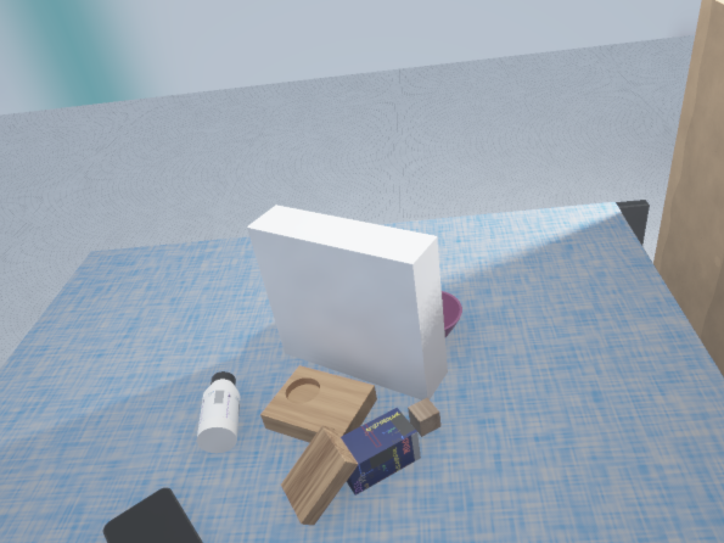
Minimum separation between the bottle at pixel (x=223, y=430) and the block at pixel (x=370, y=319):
3.1 in
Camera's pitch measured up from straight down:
56°
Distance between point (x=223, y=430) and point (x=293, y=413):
3.1 in
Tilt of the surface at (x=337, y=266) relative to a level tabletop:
90°
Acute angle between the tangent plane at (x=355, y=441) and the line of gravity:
90°
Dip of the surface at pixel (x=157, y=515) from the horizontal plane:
0°
